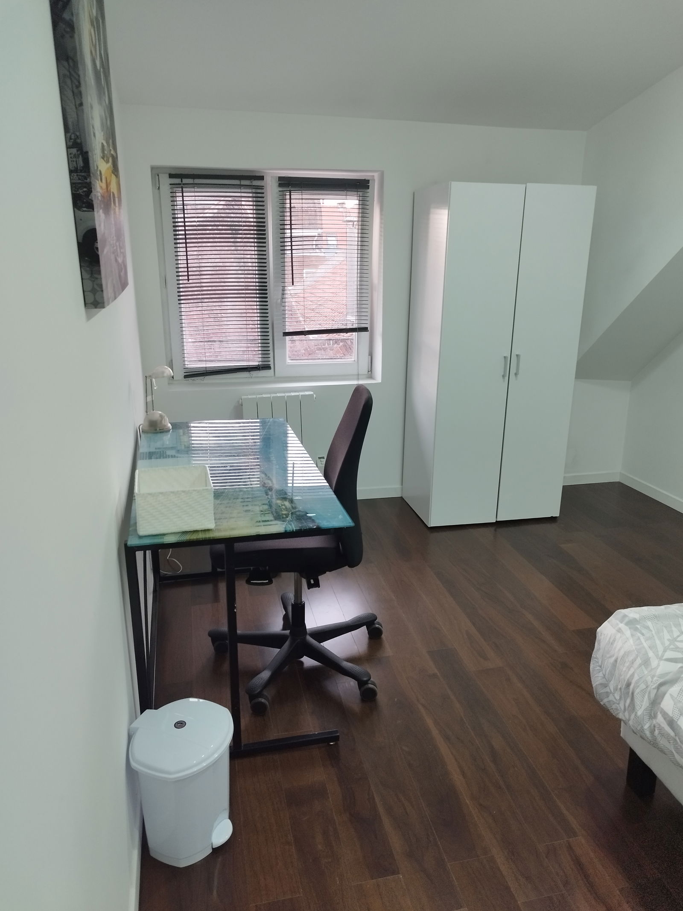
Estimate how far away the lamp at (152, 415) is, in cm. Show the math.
Edge pixels: (158, 366), (156, 433)
Real size ≈ 27.6 cm
Apparent size = √((158 - 156)² + (433 - 366)²) = 67 px
Focal length ≈ 660 px
Distance from the camera = focal length · real size / apparent size = 660 · 27.6 / 67 = 271.9 cm
